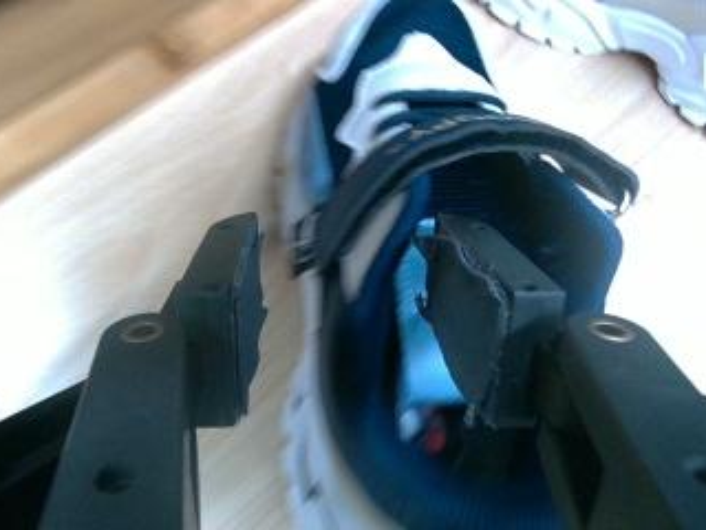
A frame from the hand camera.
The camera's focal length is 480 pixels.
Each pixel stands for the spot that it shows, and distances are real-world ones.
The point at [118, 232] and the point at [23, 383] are 66 millimeters apart.
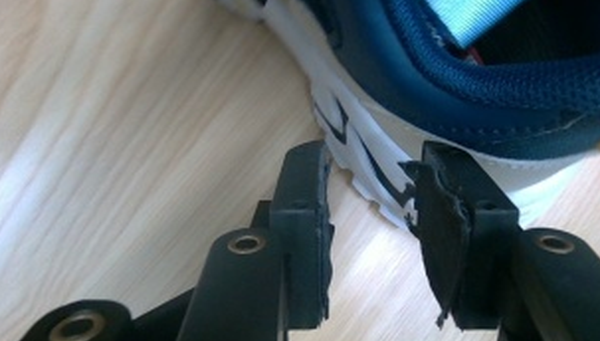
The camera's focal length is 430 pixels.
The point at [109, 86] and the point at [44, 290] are 71 millimeters apart.
